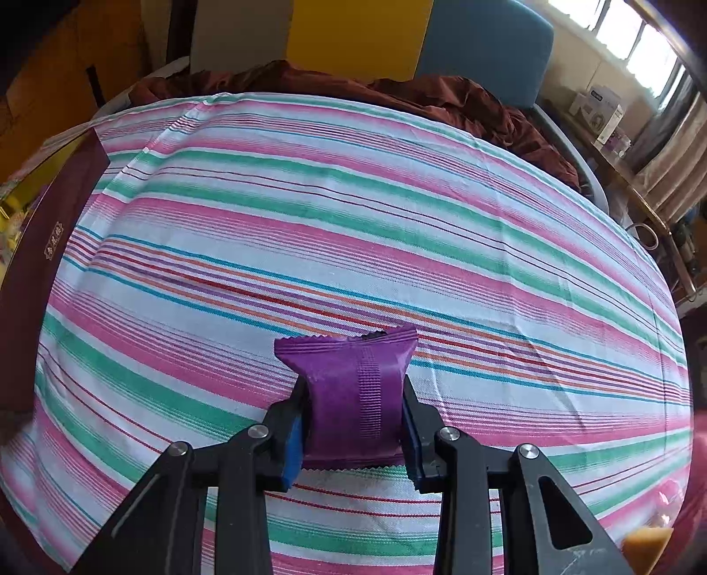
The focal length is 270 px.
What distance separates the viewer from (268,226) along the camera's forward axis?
161mm

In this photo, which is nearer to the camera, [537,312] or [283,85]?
[537,312]

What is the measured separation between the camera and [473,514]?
0.044 meters

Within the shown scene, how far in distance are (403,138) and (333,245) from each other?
0.161 m

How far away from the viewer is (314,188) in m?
0.181

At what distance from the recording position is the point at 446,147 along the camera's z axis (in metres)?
0.237

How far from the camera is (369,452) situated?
94 millimetres

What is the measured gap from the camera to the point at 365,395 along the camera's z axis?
9.6cm

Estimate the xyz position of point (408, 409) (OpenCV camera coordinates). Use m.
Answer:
(0.020, 0.036, 0.092)

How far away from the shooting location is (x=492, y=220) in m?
0.198

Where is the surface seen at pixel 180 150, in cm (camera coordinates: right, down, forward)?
(-16.6, -15.3, 19.0)

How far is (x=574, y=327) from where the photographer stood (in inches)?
6.56

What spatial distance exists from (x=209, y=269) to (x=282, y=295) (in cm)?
4.8

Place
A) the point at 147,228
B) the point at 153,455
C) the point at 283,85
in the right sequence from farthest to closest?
the point at 283,85 → the point at 147,228 → the point at 153,455

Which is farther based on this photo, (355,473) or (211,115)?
(211,115)

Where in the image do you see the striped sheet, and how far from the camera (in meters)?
(354, 221), 0.172 meters

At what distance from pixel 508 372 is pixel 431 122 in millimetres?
289

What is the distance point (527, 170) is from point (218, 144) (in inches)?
13.71
